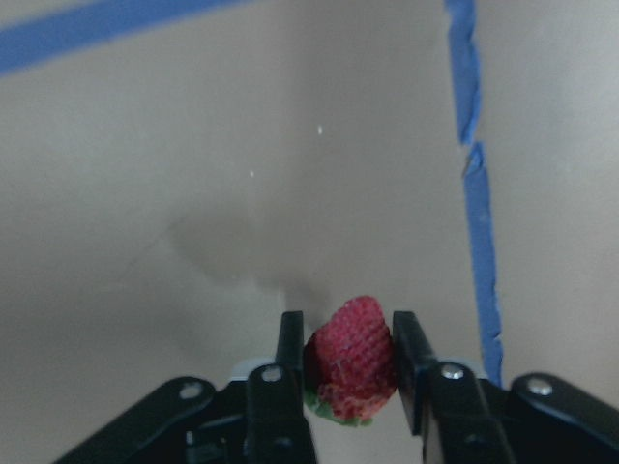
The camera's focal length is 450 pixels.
(1) Which has the lower depth value, the surface at (424, 211) or the surface at (144, 146)?
Options: the surface at (144, 146) | the surface at (424, 211)
Solution: the surface at (144, 146)
(2) distance camera the surface at (351, 371)
Options: 263mm | 144mm
Solution: 144mm
(3) depth of the surface at (543, 344)
Options: 108mm | 198mm
Solution: 198mm
(4) Is the surface at (70, 67) at a shallower depth than the surface at (499, 203)?
Options: Yes | No
Solution: Yes
(5) Checking: how far is the surface at (265, 198) from my camera right now?
Options: 146mm | 18mm | 36mm | 72mm
Solution: 146mm
(6) Based on this photo, what's the distance between the surface at (424, 211) and the surface at (70, 67)?
Options: 31mm | 61mm | 118mm
Solution: 118mm
